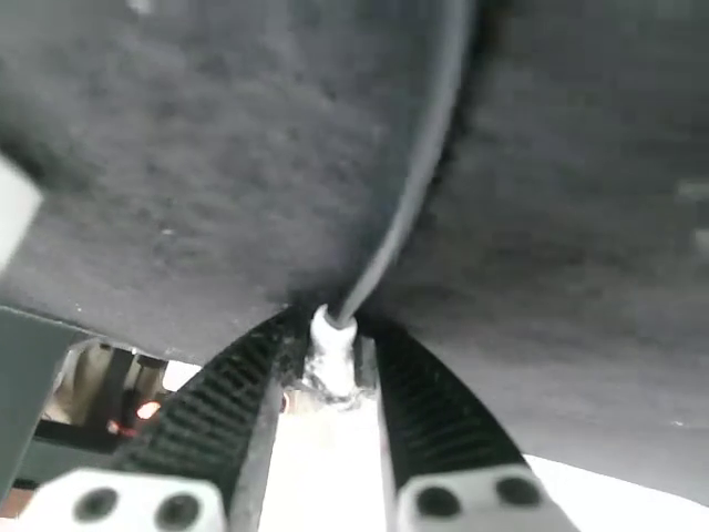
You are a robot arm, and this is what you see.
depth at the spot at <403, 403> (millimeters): 98
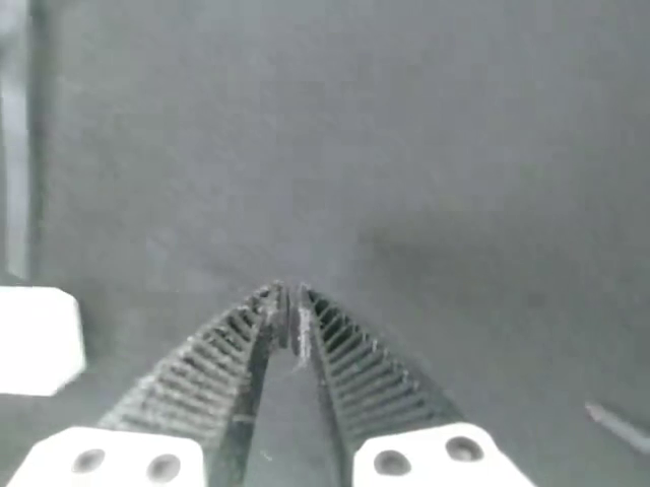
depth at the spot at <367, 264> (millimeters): 158
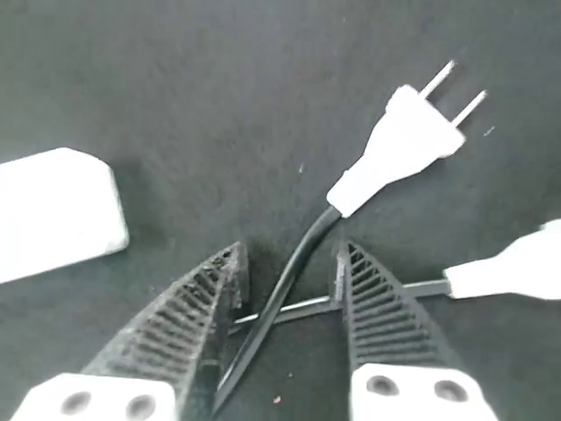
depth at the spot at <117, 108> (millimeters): 132
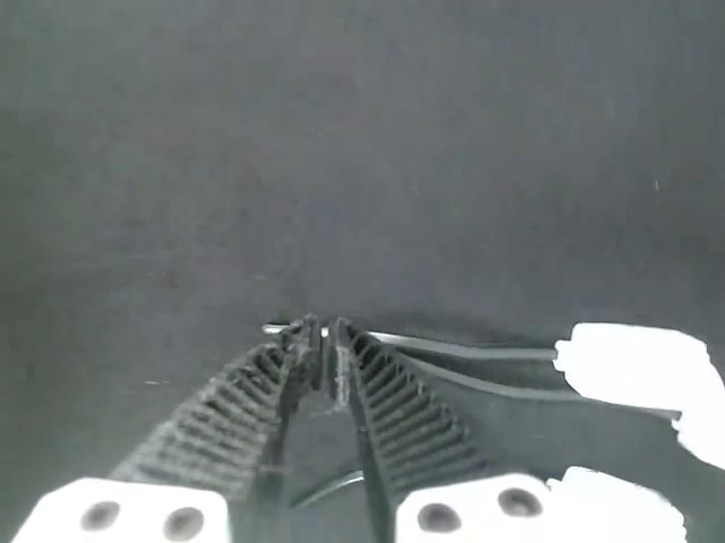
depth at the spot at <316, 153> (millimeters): 219
